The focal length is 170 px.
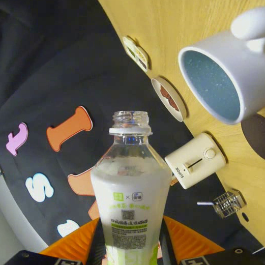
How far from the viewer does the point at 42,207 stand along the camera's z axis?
0.836 m

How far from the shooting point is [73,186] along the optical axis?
0.764m

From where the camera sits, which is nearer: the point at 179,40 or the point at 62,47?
the point at 179,40

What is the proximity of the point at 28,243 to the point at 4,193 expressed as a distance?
2.712 ft

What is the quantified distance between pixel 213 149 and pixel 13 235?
2706 millimetres

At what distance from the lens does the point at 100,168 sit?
10.6 cm

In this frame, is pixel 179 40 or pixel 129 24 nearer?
pixel 179 40

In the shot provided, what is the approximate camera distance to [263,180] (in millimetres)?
226

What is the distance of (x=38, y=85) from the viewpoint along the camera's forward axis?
942 millimetres

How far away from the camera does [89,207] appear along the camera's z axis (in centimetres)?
73.6

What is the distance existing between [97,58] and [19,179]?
3.352 feet

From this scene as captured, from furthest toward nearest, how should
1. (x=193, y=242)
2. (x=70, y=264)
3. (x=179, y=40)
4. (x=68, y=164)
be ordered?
(x=68, y=164) > (x=179, y=40) > (x=193, y=242) > (x=70, y=264)

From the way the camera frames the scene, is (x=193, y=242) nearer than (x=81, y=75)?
Yes

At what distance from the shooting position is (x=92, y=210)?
729 mm

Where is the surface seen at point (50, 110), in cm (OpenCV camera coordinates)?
(-47.3, -15.6, 88.2)

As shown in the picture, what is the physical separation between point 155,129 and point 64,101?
534mm

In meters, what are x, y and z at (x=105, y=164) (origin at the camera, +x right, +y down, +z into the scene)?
(-0.018, 0.024, 0.105)

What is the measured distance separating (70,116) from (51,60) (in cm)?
54.3

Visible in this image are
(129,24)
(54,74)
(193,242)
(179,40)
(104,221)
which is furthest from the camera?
(54,74)

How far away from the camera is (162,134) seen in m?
0.693

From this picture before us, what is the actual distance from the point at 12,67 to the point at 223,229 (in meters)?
1.762

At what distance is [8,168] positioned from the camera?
970 millimetres

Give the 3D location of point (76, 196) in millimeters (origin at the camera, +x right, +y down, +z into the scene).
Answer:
(-293, 369, 764)
